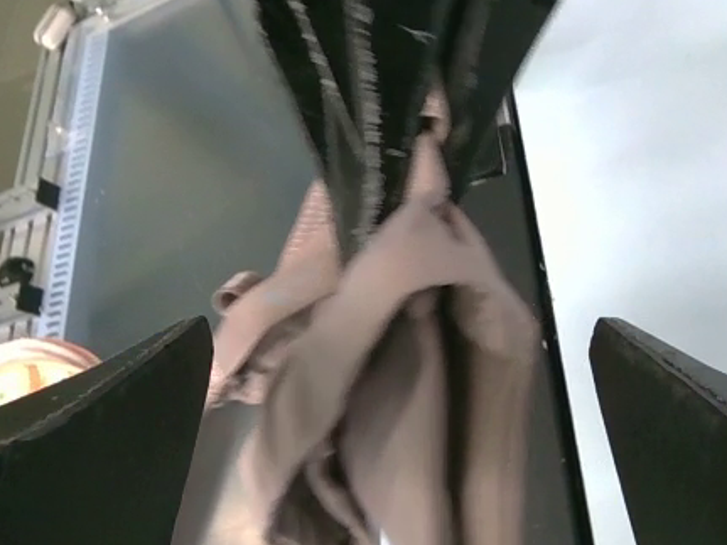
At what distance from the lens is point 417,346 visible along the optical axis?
0.136 metres

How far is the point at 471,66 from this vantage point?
12.7 centimetres

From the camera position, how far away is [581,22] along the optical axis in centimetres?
49.9

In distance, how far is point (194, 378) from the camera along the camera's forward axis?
0.465ft

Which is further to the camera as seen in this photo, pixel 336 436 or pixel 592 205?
pixel 592 205

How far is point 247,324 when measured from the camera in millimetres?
175

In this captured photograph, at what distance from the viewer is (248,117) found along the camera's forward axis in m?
0.644

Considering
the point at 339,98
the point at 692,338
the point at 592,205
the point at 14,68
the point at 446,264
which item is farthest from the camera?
the point at 14,68

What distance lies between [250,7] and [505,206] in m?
0.389

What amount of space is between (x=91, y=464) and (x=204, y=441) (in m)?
0.467

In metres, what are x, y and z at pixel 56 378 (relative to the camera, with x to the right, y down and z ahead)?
(-0.235, 0.081, 0.518)

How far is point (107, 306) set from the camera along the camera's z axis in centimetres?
65.3

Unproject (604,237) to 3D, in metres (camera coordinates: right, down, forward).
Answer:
(0.162, -0.025, 0.437)

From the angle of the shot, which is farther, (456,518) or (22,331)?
(22,331)

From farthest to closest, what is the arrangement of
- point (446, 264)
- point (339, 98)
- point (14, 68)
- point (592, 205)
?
point (14, 68) → point (592, 205) → point (339, 98) → point (446, 264)

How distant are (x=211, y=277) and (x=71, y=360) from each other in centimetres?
13.3

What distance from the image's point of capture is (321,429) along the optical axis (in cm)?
14.5

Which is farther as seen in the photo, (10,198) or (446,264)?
(10,198)

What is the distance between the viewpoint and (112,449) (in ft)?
0.341

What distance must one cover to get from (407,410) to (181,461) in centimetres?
4.7

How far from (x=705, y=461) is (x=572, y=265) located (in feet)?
1.191

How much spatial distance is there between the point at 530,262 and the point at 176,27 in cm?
52.0

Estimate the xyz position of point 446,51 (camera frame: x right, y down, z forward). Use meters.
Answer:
(0.016, -0.044, 0.128)
